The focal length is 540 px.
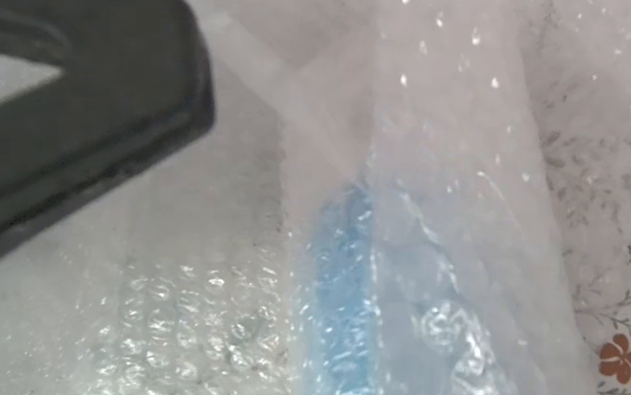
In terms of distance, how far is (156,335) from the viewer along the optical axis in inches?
10.91

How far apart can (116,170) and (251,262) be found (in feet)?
0.58

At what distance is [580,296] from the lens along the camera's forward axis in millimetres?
161

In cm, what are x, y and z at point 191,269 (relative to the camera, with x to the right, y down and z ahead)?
(-5.4, 3.3, 28.1)

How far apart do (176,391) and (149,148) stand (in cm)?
19.3

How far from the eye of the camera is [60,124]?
3.15 inches

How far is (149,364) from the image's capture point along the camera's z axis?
271 mm

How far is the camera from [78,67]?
82 mm

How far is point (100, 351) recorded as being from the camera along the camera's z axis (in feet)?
0.97

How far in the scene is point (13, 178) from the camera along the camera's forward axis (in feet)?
0.26

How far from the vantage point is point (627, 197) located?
0.537 ft

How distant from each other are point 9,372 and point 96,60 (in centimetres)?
30.0

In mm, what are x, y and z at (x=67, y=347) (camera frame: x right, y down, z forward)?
(-119, 73, 312)

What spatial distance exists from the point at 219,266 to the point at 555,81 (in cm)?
16.9

